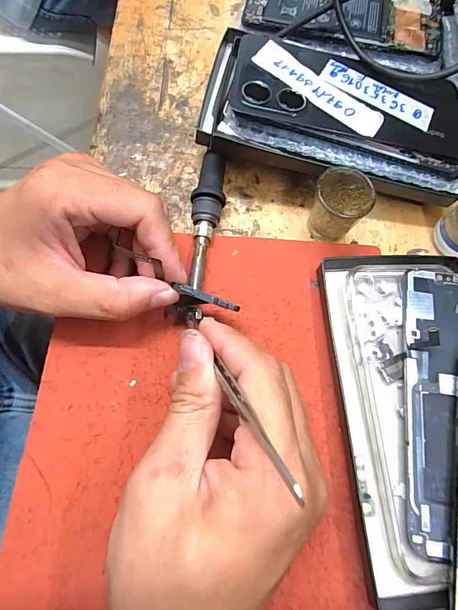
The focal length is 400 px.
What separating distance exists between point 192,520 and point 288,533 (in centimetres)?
3.4

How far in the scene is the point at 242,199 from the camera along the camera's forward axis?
0.921ft

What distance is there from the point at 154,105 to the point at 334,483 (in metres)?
0.29

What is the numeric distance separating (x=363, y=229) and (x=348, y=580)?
0.670 feet

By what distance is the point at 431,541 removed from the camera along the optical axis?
0.674 ft

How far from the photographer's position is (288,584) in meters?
0.22

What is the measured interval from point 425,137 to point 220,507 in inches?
9.44

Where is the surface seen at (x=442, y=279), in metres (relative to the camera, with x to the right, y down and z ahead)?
(0.141, -0.019, 0.247)

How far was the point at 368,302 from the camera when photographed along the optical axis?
247 mm

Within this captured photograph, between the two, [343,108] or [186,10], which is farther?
[186,10]

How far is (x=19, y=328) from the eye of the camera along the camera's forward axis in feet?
1.21

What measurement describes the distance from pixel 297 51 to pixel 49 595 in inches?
13.24

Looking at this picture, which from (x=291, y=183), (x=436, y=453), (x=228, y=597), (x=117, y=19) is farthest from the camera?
(x=117, y=19)

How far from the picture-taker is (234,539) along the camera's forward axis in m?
0.15

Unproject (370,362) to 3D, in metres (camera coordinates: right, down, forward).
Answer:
(0.086, 0.031, 0.238)

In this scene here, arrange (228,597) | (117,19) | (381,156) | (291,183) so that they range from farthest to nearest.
(117,19) → (291,183) → (381,156) → (228,597)

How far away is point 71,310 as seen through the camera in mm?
216

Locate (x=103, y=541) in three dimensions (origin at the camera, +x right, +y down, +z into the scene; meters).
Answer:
(-0.059, 0.112, 0.226)

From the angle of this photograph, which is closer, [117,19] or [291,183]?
[291,183]

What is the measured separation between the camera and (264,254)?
0.27m

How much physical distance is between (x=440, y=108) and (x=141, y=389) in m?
0.27

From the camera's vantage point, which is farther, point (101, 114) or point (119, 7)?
point (119, 7)

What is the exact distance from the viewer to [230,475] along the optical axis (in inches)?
6.23
